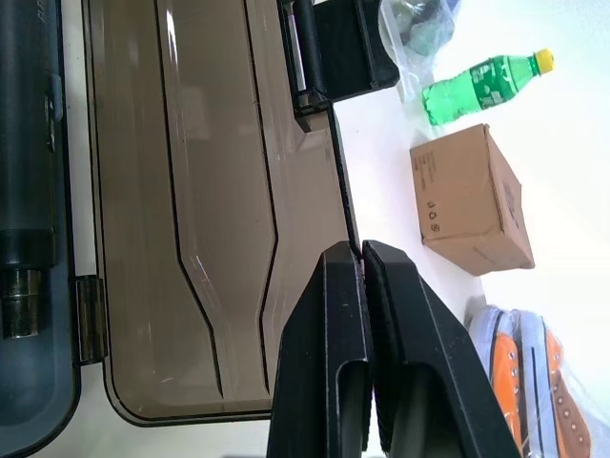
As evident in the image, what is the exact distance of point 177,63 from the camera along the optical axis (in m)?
0.13

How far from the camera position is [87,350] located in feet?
0.39

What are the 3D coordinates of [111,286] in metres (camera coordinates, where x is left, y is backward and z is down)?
(0.066, -0.126, 0.020)

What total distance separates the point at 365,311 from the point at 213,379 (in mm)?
74

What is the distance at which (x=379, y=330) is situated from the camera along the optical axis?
0.07 meters

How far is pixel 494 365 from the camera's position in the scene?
414 mm

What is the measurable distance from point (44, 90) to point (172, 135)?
1.64 inches

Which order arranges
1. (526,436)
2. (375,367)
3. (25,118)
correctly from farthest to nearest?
(526,436) → (25,118) → (375,367)

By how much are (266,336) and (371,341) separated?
2.43 inches

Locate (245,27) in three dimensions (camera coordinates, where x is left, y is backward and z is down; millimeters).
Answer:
(20, -124, -67)

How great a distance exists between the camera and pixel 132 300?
0.13 meters

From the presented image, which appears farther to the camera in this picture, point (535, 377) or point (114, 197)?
point (535, 377)

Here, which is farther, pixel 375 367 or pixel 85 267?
pixel 85 267

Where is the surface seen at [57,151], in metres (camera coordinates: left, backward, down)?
(0.082, -0.123, -0.026)

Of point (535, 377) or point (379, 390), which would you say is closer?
point (379, 390)

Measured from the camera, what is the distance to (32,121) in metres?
0.12

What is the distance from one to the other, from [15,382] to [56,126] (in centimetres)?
8.0

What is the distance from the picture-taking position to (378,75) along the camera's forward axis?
10.3 centimetres

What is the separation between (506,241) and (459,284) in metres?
0.12

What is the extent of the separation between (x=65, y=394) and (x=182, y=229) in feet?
0.20

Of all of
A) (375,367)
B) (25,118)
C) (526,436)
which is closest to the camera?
(375,367)

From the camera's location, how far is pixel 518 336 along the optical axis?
1.463 feet

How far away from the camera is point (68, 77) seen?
131 millimetres
